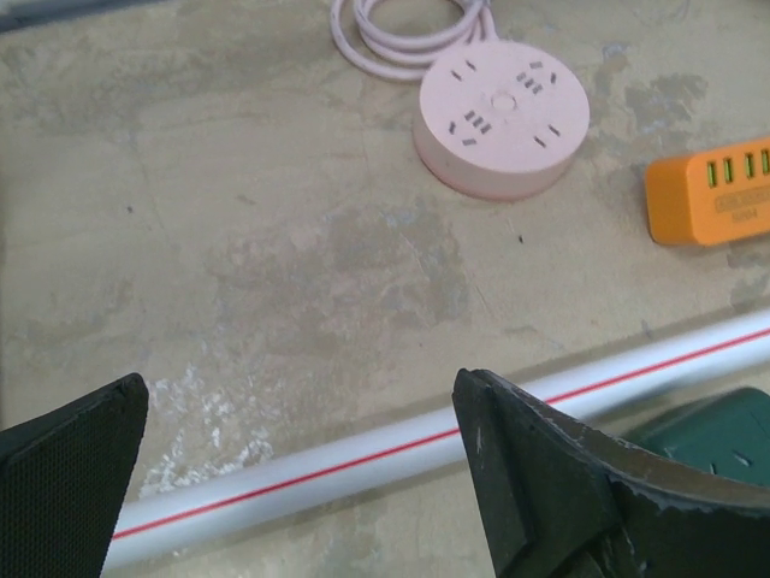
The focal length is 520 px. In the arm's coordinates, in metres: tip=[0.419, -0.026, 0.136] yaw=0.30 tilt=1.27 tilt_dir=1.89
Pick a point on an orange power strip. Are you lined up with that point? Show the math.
Orange power strip: at (728, 193)
Spot straight below the gripper: (328, 437)
Offset right in the picture ≈ 0.209 m
Offset up in the picture ≈ 0.120 m
Picture right, in the arm's axes = (cos(yaw), sin(yaw)) = (cos(0.30), sin(0.30)) = (0.955, 0.296)
Picture up, in the arm's axes = (-sin(yaw), cos(yaw)) = (-0.296, 0.955)
Move = offset right × picture right + offset up × picture up = 0.209 × (0.955, 0.296) + 0.120 × (-0.296, 0.955) = (0.164, 0.176) m
New position = tip + move = (0.419, -0.026) + (0.164, 0.176) = (0.583, 0.150) m
Length of the move = √(0.164² + 0.176²) = 0.241 m
Lined up (within 0.02 m)? 0.241 ≥ 0.02, so no
